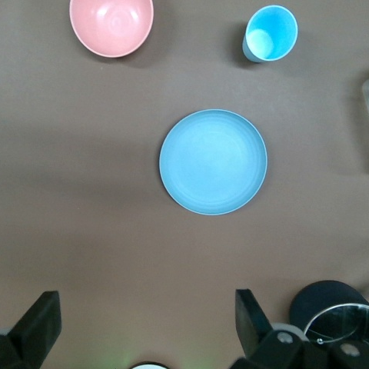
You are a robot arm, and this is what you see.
distance from camera to the spot at pixel (123,153)? (in inches) Number only.
Answer:
22.7
What's the camera's distance to the blue plate seen at (213,162)? (in inches) Number only.
Answer:
22.6
which one is more distant the spot at pixel (83,350) or the spot at pixel (78,171)
Answer:
spot at pixel (83,350)
How far is the spot at pixel (194,298) from where the picture was taken? (in inches) Number only.
Answer:
25.4
Let me know the depth of the spot at pixel (257,153). (in inches) Number only.
Answer:
22.3
